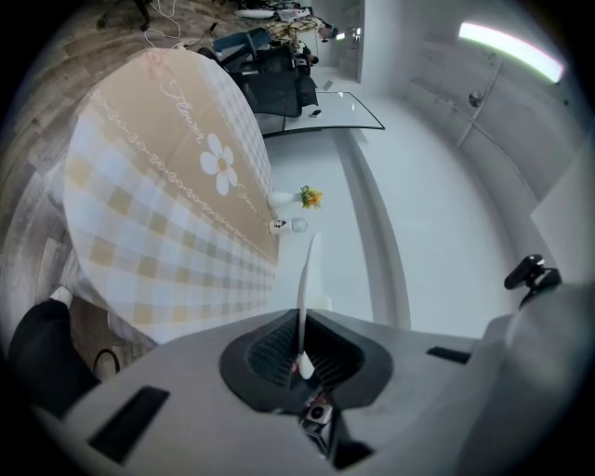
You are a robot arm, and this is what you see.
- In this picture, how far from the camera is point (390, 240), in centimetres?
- 76.4 cm
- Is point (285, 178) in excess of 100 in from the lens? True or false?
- False
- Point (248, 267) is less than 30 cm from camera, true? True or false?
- False
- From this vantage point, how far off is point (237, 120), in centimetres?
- 43.7 cm
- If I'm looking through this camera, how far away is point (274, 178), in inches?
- 47.8 in
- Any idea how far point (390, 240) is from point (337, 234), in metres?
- 0.339 m
